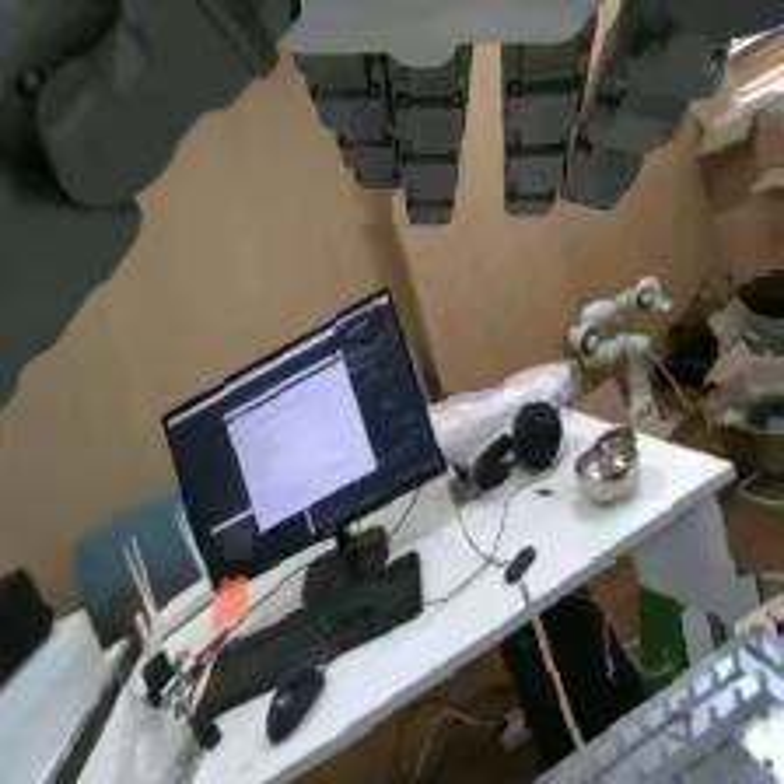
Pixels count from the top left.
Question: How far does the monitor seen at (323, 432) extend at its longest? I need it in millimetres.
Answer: Estimated 542 millimetres.

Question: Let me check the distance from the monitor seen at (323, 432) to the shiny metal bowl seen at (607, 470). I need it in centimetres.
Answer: Around 56.8 centimetres.

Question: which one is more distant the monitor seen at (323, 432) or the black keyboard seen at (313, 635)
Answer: The more distant is the monitor.

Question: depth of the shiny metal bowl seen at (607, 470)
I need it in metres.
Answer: That's 0.841 metres.

